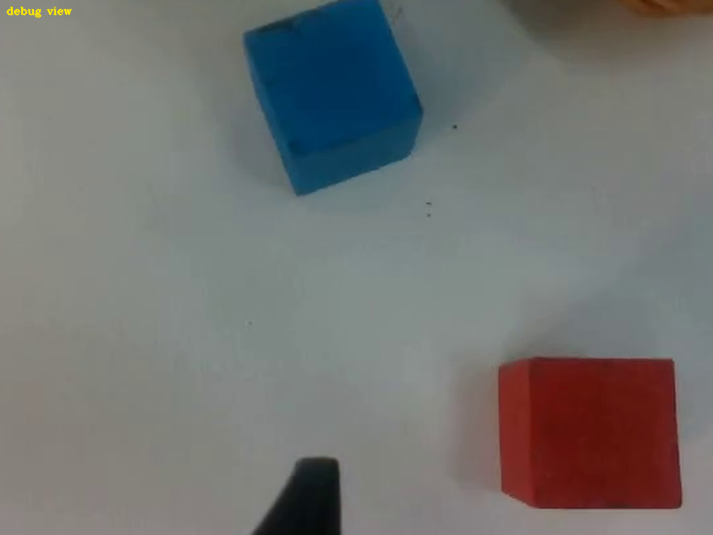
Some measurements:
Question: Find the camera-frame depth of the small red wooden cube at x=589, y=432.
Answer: About 26.0 cm.

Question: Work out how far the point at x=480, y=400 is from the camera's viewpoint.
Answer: About 31.1 cm.

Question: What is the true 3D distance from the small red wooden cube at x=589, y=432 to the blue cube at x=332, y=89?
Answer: About 14.4 cm.

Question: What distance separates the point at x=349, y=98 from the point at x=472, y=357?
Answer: About 11.1 cm.

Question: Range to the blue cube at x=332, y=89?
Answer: About 28.1 cm.

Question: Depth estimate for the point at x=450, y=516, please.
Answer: About 30.3 cm.

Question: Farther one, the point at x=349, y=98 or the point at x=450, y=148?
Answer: The point at x=450, y=148.

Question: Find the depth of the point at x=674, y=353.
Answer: About 31.4 cm.

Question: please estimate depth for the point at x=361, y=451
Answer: About 30.7 cm.

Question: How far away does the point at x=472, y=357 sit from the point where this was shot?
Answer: About 31.4 cm.

